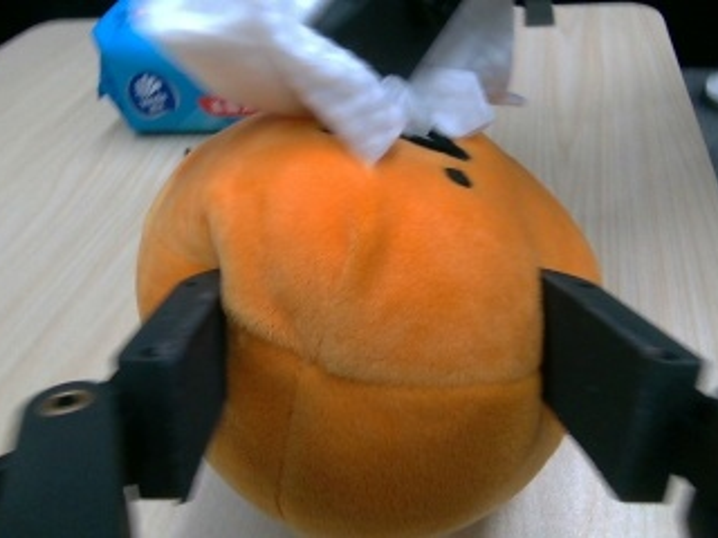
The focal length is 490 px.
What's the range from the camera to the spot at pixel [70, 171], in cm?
~30.4 centimeters
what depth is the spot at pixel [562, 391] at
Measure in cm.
~8.2 centimeters
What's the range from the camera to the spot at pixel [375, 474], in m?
~0.078 meters
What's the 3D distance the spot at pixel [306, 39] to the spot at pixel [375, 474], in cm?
~7.2 centimeters
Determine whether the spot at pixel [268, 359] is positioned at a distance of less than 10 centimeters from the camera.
Yes
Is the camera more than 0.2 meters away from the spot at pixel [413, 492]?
No
